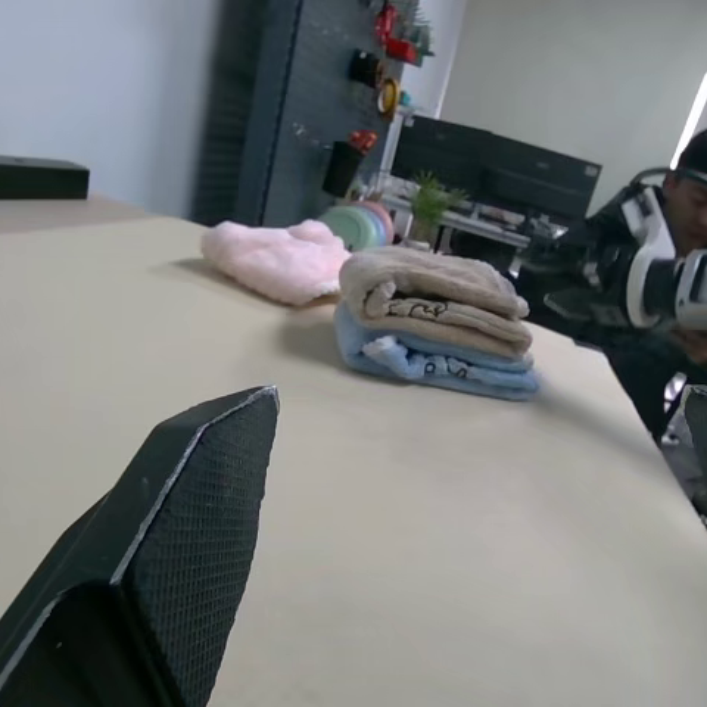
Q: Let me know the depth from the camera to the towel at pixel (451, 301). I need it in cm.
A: ~44.5 centimetres
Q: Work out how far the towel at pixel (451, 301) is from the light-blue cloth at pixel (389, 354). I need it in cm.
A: ~6.7 centimetres
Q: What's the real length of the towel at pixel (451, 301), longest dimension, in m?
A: ~0.144 metres
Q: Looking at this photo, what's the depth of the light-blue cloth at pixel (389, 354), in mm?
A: ~417 millimetres
